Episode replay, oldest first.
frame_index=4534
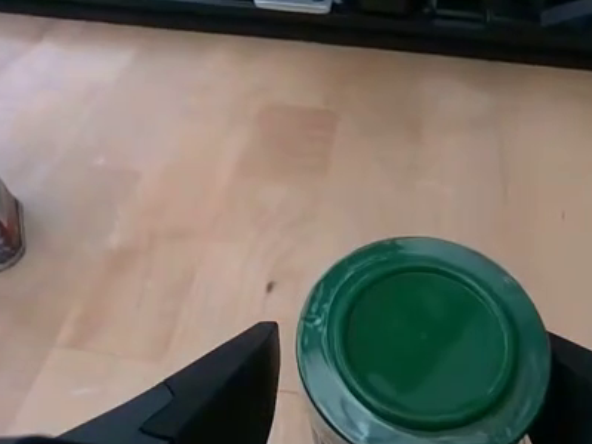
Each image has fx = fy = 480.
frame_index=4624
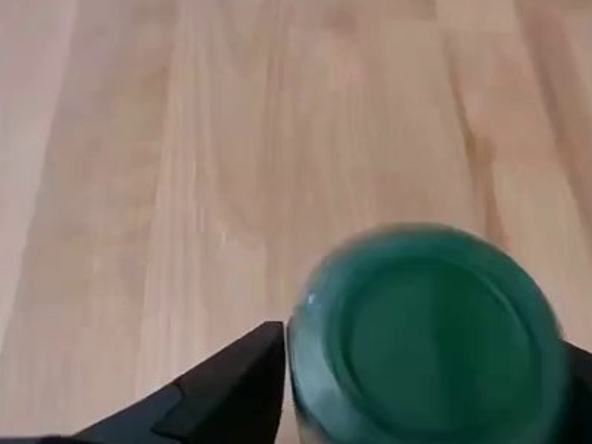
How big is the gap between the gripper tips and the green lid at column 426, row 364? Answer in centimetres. ~3.9 centimetres
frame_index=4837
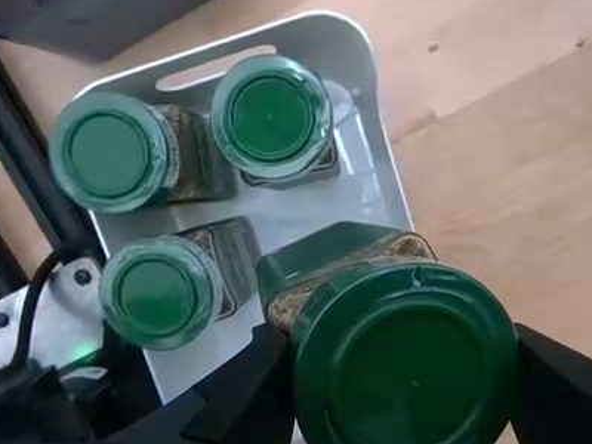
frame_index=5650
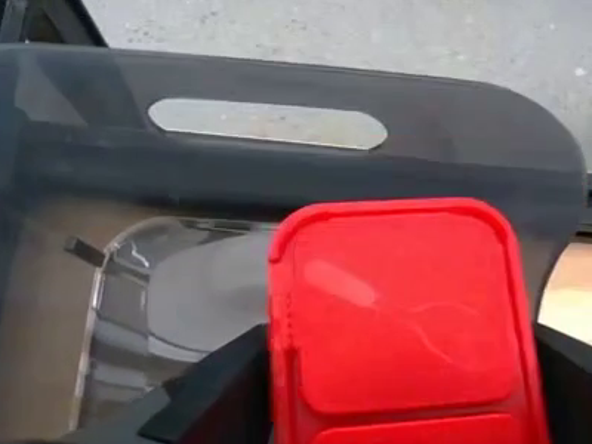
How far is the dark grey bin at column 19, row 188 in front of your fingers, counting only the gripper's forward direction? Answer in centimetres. ~5.7 centimetres
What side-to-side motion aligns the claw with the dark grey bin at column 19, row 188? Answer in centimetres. 11.7 centimetres to the left
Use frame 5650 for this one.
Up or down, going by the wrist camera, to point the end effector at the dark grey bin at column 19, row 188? up
